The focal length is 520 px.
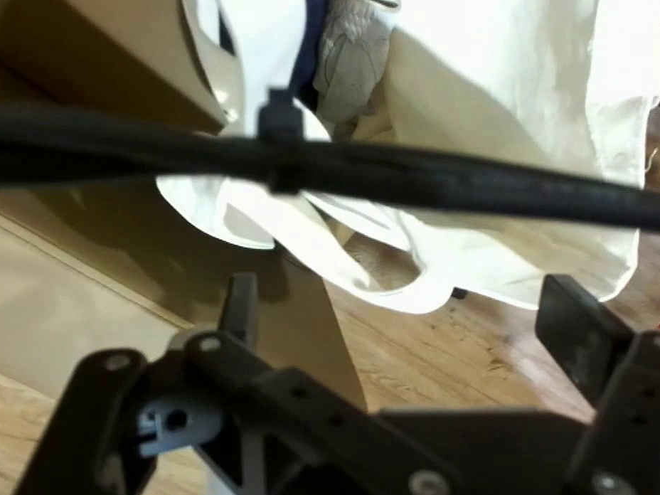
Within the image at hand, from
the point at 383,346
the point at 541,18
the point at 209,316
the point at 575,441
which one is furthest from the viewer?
the point at 383,346

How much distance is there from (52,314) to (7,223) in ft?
0.202

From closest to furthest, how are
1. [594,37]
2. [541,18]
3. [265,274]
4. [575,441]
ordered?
[575,441] → [594,37] → [541,18] → [265,274]

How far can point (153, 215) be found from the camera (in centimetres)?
45.9

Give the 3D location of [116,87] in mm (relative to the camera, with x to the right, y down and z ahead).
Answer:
(-201, -150, 481)

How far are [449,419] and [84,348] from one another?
294 mm

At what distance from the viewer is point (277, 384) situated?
93 millimetres

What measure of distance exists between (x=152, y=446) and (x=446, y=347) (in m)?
1.228

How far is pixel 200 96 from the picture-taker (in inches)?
19.43

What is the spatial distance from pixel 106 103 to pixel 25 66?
0.245 ft

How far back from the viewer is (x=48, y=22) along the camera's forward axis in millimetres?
449

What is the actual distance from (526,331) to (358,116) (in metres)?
0.954

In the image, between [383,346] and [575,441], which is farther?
[383,346]

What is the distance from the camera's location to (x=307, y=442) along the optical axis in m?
0.081

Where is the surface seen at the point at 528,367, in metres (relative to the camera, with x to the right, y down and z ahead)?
(0.492, 0.299, 1.331)

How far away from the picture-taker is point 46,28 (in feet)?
1.479

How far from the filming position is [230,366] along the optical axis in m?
0.106

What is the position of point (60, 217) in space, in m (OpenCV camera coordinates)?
(-0.185, -0.020, 0.348)

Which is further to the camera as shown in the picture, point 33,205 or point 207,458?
point 33,205

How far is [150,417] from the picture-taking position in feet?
0.356

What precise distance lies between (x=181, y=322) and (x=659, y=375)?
0.959 feet

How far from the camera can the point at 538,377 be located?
1.347 metres
